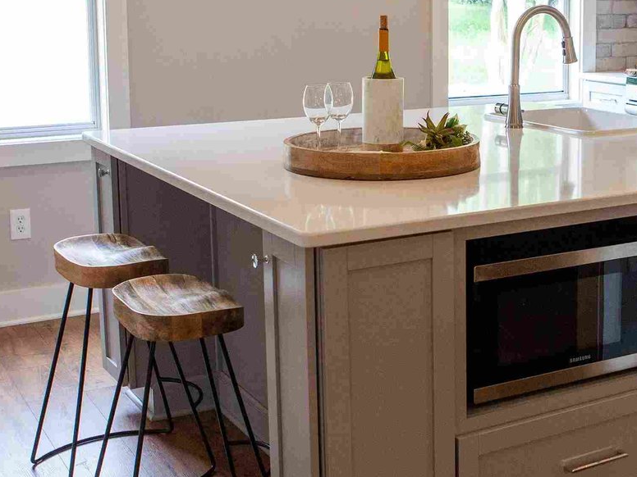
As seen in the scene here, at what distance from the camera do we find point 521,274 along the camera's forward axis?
2545 mm

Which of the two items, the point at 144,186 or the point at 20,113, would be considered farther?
the point at 20,113

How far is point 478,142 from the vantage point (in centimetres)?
313

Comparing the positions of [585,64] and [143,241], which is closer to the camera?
[143,241]

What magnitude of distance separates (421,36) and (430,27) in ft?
0.21

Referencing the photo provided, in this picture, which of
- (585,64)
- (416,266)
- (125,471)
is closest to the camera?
(416,266)

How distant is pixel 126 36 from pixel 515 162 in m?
2.31

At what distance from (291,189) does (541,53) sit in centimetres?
354

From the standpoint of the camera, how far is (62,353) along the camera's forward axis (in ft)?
14.6

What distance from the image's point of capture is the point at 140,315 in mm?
2637

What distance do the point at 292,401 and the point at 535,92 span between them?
3.83 metres

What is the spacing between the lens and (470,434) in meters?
2.51

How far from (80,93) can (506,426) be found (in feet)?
9.53

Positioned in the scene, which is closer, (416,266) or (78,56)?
(416,266)

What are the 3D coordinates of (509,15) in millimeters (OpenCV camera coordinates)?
(962, -1131, 5708)

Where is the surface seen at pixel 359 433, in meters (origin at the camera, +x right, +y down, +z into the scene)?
(0.09, 0.40, 2.40)

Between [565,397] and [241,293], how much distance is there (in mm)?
1144

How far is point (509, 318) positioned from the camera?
2.56m

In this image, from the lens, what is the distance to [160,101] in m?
4.90

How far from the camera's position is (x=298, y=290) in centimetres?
235

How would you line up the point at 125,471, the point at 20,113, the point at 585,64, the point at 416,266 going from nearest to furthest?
the point at 416,266, the point at 125,471, the point at 20,113, the point at 585,64

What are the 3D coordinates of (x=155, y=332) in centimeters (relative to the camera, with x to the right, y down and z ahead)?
(-34, 20, 261)

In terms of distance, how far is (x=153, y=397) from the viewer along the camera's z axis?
386 centimetres
